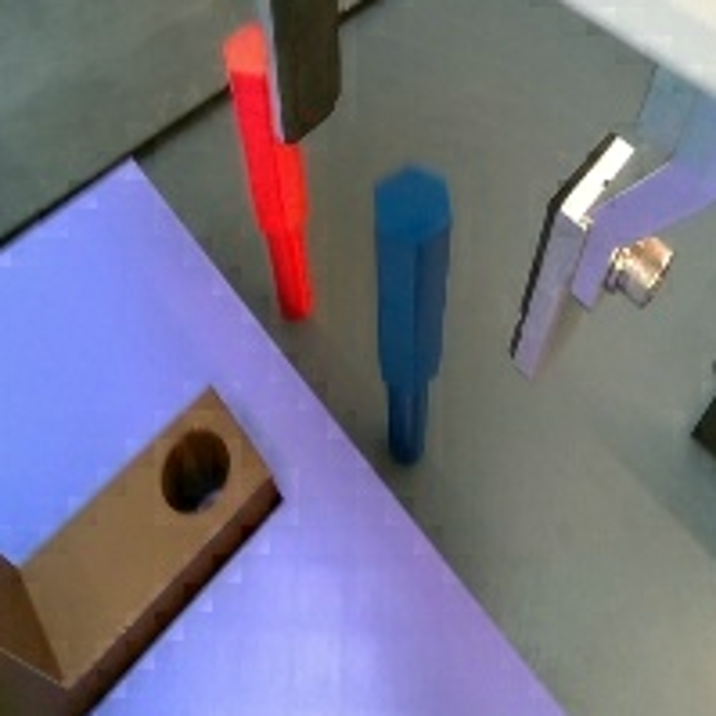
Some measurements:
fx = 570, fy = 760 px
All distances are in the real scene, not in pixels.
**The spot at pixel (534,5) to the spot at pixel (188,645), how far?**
Best guess: 355 millimeters.

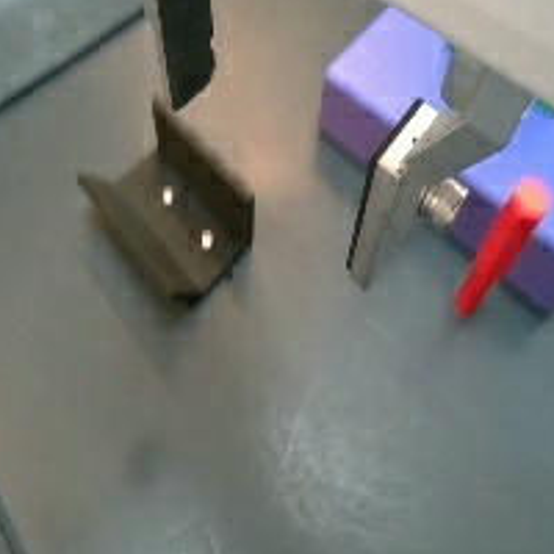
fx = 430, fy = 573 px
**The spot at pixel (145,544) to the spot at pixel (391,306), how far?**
Best guess: 219 millimeters.

